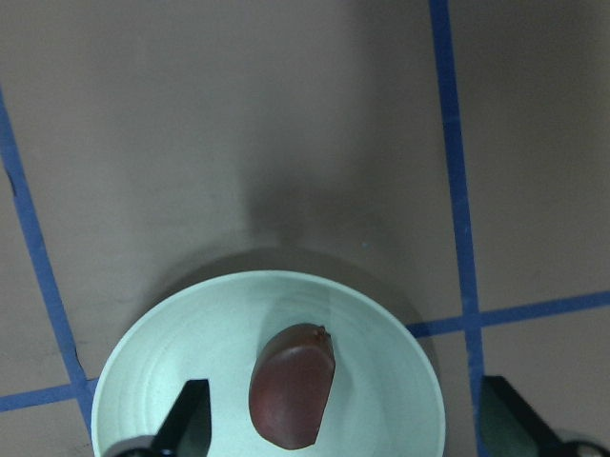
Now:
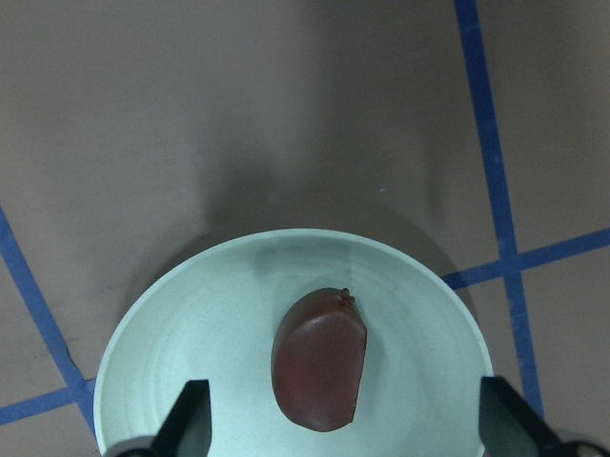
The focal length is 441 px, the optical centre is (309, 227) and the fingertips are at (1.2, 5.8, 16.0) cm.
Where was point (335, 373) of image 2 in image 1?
[304, 398]
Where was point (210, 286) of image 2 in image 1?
[206, 310]
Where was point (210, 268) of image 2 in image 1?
[208, 295]
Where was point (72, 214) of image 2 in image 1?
[98, 236]
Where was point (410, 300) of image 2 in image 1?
[379, 342]
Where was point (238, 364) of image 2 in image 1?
[222, 381]
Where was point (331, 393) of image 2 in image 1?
[298, 416]
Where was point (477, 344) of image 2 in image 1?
[432, 387]
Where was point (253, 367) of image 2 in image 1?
[234, 386]
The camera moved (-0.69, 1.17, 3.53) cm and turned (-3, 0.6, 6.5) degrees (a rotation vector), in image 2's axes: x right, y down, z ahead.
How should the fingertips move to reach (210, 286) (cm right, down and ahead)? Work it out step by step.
In image 1: (206, 310)
Lens distortion: small
Corrected for the turn = (206, 310) rotated by (3, -0.6, -6.5) degrees = (211, 298)
Shift in y = 298 - 286 = 12 px
Pixels from centre = 298 - 227 = 71 px
Depth = (focal length * move down - pixels from centre * move ahead) / shift = (441 * 1.17 - 71 * 3.53) / 12 = (515.97 - 250.63) / 12 = 265.34 / 12 = 22.1 cm
Right of the camera = (x - centre x) * depth / focal length = (210 - 309) * 22.1 / 441 = -5.0 cm
Down from the camera = (y - centre y) * depth / focal length = (286 - 227) * 22.1 / 441 = 3.0 cm
Offset = (right, down, depth) - fingertips = (-5.0, 3.0, 22.1) - (1.2, 5.8, 16.0) = (-6.2, -2.8, 6.1) cm
Between the fingers? no
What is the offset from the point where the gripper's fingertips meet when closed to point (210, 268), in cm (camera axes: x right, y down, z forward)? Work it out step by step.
In image 1: (208, 295)
Lens distortion: small
Corrected for the turn = (208, 295) rotated by (3, -0.6, -6.5) degrees = (211, 283)
Shift in y = 283 - 268 = 15 px
Pixels from centre = 283 - 227 = 56 px
Depth = (focal length * move down - pixels from centre * move ahead) / shift = (441 * 1.17 - 56 * 3.53) / 15 = (515.97 - 197.68) / 15 = 318.29 / 15 = 21.2 cm
Right of the camera = (x - centre x) * depth / focal length = (210 - 309) * 21.2 / 441 = -4.8 cm
Down from the camera = (y - centre y) * depth / focal length = (268 - 227) * 21.2 / 441 = 2.0 cm
Offset = (right, down, depth) - fingertips = (-4.8, 2.0, 21.2) - (1.2, 5.8, 16.0) = (-6.0, -3.8, 5.2) cm
Between the fingers? no
